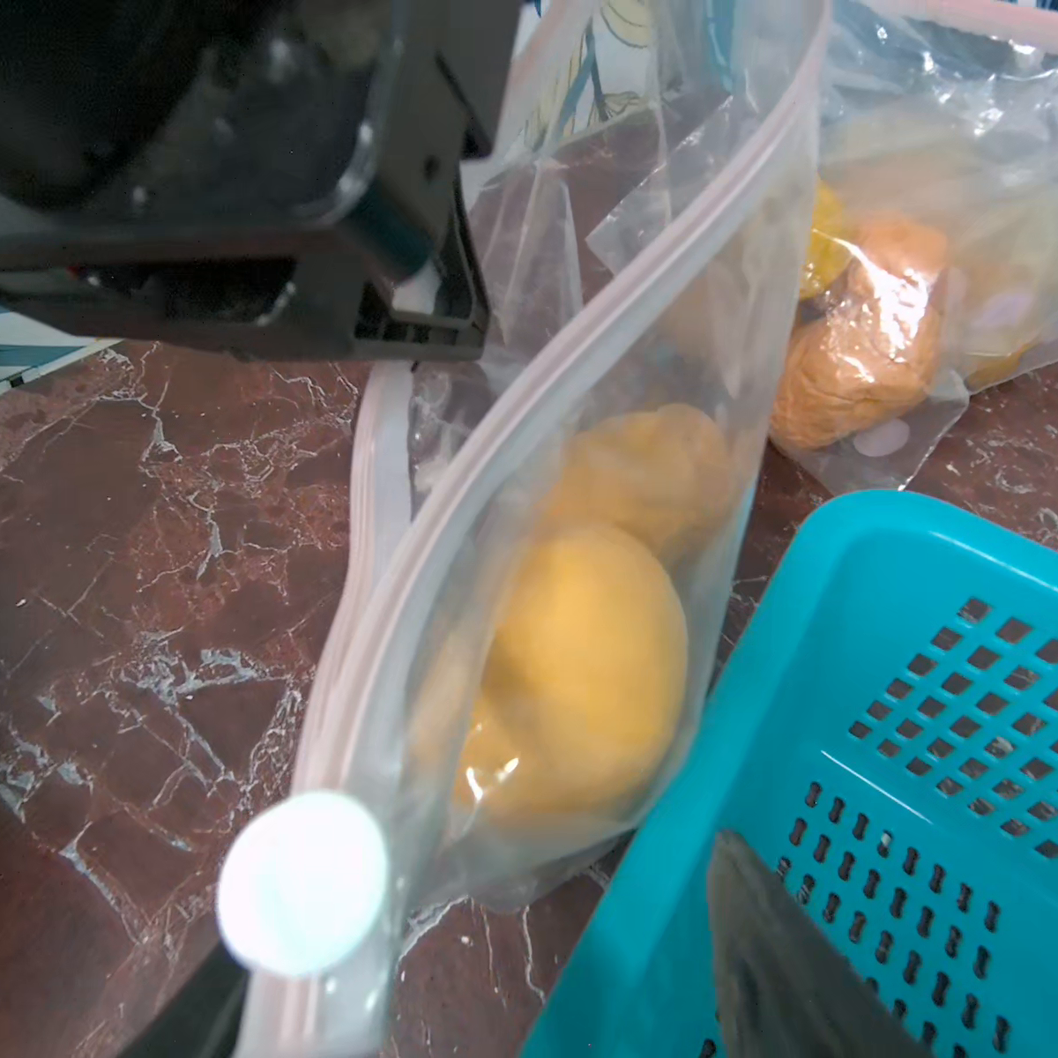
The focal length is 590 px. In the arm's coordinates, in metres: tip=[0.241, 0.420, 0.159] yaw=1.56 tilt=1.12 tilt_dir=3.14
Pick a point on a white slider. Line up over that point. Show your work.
White slider: at (301, 882)
Going straight down, the gripper lands at: (526, 945)
Offset right in the image ≈ -0.022 m
Offset up in the image ≈ -0.008 m (measured in the arm's xy plane; from this camera angle, the point appears above the landing spot)
Image right, in the arm's axes = (cos(yaw), sin(yaw)) = (cos(1.56), sin(1.56)) = (0.011, 1.000)
Image up, in the arm's axes = (-sin(yaw), cos(yaw)) = (-1.000, 0.011)
Move = offset right * image right + offset up * image up = -0.022 * (0.011, 1.000) + (-0.008) * (-1.000, 0.011) = (0.008, -0.022) m
Target = tip + move = (0.241, 0.420) + (0.008, -0.022) = (0.249, 0.398) m
Length of the move = sqrt(0.008^2 + (-0.022)^2) = 0.023 m
Lined up already (within 0.02 m)? 0.023 >= 0.02, so no
